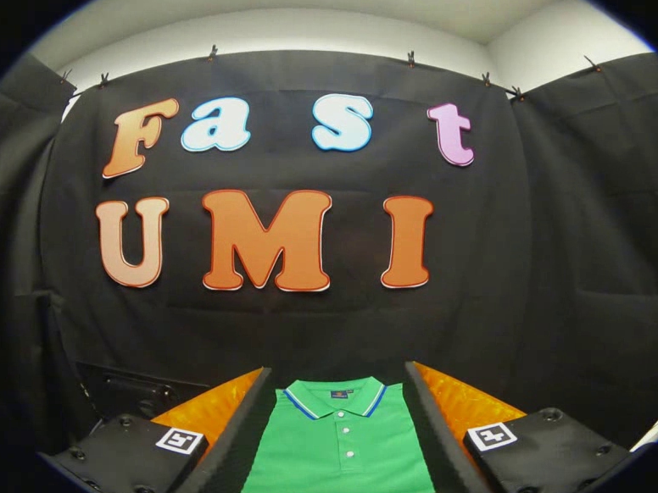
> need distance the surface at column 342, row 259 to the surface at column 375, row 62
904 millimeters
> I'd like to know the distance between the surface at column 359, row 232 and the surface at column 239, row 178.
412 millimeters
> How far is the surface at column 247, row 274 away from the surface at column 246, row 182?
316 millimeters
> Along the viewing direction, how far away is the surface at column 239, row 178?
773 millimeters
